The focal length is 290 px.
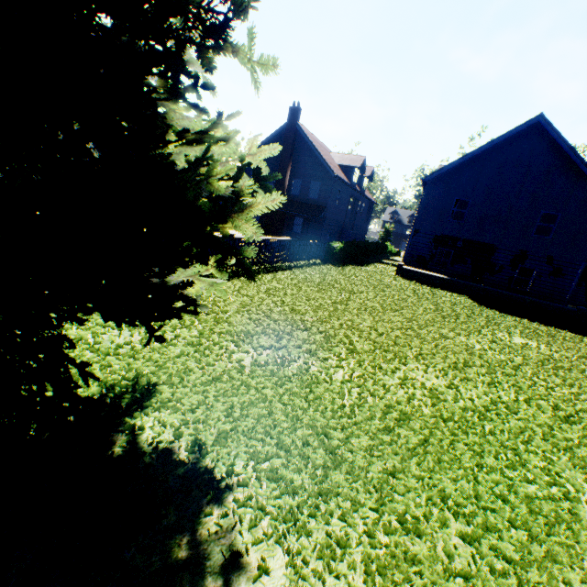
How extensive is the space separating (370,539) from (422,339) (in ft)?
21.2

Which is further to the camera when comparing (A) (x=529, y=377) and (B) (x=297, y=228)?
(B) (x=297, y=228)

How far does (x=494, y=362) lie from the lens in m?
7.86

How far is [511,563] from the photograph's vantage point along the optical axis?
2742mm

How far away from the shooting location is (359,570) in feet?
8.04

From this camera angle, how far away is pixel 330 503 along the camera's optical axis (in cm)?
301

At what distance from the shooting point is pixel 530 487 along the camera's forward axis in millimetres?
3795

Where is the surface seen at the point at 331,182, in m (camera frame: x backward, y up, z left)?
(-27.41, 10.32, -3.55)

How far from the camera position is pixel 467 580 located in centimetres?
256

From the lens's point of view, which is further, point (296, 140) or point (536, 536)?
point (296, 140)

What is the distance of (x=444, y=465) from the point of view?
3.79 metres

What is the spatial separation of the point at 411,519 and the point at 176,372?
3478 millimetres

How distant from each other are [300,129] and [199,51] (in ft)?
96.4

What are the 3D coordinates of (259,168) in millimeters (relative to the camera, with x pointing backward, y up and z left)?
(-3166, 1351, 371)

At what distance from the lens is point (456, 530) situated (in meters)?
2.97

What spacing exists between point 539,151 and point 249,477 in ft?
79.4

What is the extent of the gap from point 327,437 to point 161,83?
4213 mm

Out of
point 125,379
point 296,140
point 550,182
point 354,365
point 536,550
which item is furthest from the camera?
point 296,140

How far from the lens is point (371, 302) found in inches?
442

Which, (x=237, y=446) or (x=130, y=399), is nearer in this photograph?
(x=237, y=446)

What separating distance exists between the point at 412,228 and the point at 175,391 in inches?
850

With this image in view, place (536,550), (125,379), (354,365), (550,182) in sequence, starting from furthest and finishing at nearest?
(550,182), (354,365), (125,379), (536,550)

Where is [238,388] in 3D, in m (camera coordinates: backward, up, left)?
(-4.46, -1.44, 0.84)
